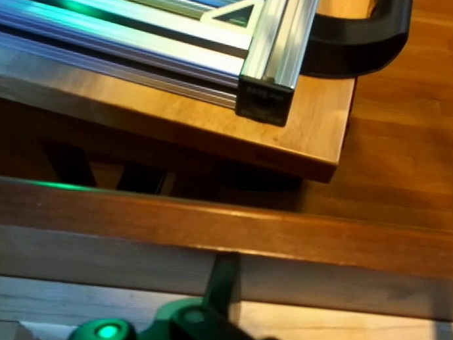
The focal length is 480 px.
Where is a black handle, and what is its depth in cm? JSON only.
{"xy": [356, 46], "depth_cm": 36.8}
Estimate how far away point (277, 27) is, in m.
0.348
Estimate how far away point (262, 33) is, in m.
0.343
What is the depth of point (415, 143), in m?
1.310
